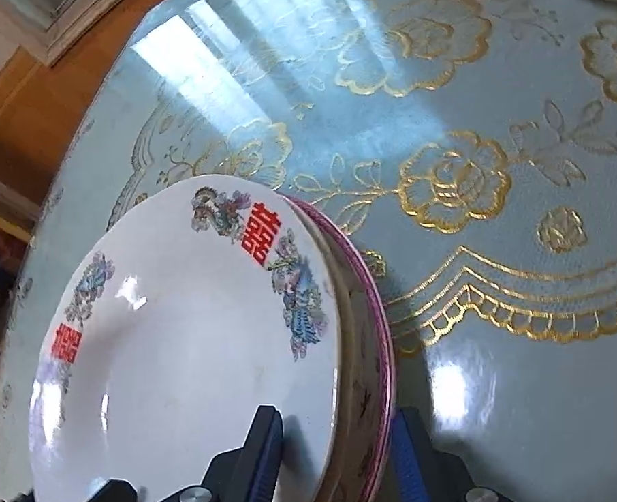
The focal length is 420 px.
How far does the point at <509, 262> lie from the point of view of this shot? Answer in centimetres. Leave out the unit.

15.2

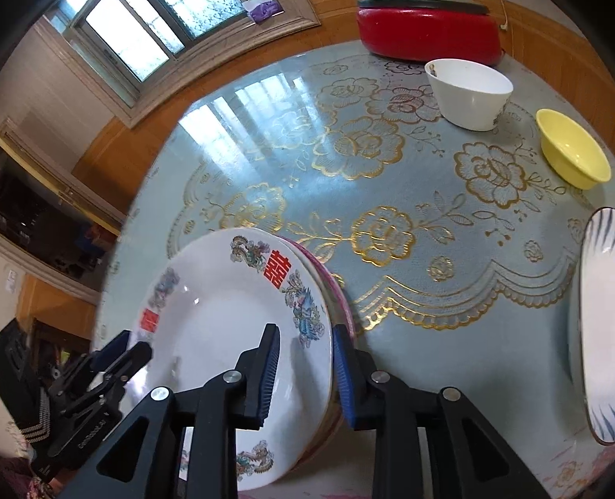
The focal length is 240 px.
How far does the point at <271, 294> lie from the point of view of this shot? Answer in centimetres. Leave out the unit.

15.8

